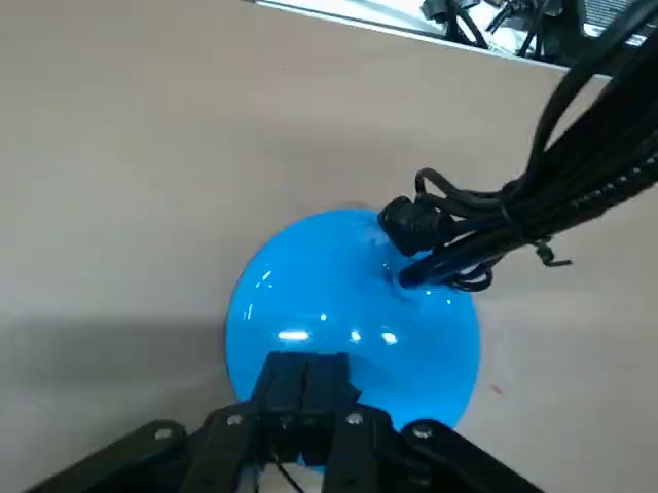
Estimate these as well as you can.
Does the point at [408, 231] sit beyond the 10 centimeters mark from the camera? Yes.
Judge whether the point at [223, 268] lies more than 10 centimeters away from the camera. Yes.
Nearer to camera: the point at [514, 197], or the point at [454, 353]? Looks like the point at [514, 197].
how far away is the point at [1, 230] from the camera in this shot Roughly 19.3 centimeters from the viewpoint.
Given 8.6 centimeters, is the point at [71, 131] nearer the camera than that? No.
please estimate depth for the point at [365, 240] 22.2 centimeters.
How far is the point at [514, 197] to the point at [408, 231]? About 6.1 centimeters, straight-line.
